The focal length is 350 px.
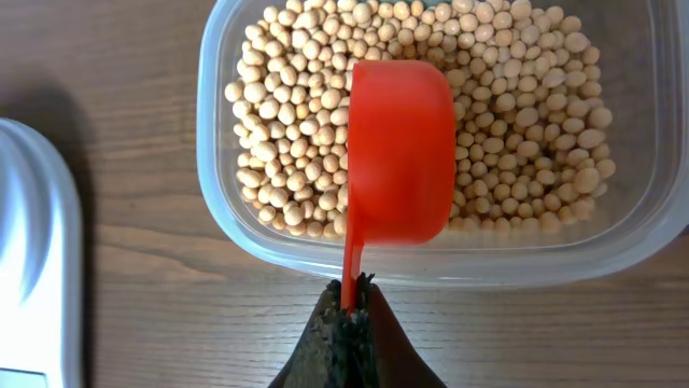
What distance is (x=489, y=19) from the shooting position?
13.4 cm

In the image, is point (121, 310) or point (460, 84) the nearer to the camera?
point (460, 84)

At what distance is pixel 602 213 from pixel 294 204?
105 mm

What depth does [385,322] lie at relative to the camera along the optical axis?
0.073 metres

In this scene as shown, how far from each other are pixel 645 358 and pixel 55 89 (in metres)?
0.382

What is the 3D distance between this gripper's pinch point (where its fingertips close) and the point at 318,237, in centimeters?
3.9

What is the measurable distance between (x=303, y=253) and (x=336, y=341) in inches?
2.19

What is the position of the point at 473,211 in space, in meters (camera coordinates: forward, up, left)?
(0.140, -0.008, -0.053)

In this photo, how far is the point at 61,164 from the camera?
22.5cm

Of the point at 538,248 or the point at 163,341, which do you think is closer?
the point at 538,248

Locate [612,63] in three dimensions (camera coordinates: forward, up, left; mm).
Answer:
(160, 60, -125)

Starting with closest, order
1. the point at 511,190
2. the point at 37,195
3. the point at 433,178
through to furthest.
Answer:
the point at 433,178
the point at 511,190
the point at 37,195

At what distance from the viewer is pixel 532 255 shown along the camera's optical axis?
0.106 meters

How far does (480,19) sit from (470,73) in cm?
2.0

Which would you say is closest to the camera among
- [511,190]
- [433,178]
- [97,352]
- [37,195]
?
[433,178]

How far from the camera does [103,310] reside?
8.97 inches

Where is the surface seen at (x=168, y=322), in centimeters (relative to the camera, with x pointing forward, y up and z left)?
(21.6, -8.1, 10.7)

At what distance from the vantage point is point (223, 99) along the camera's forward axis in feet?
0.441

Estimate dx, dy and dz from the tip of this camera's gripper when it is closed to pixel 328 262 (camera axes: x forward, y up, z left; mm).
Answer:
(28, 10, 4)

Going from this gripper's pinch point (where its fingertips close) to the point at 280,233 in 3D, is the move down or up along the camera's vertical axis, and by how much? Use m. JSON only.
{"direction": "up", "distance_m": 0.020}

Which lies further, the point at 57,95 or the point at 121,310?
the point at 57,95

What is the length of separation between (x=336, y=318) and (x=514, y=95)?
0.113m

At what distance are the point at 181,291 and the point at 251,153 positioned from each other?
125mm

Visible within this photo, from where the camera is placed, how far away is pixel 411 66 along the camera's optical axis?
10.8 centimetres

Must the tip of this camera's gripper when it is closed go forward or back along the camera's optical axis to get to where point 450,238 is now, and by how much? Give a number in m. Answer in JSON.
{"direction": "forward", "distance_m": 0.035}

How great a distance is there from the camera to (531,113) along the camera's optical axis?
13.3cm

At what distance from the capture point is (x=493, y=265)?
10.9 cm
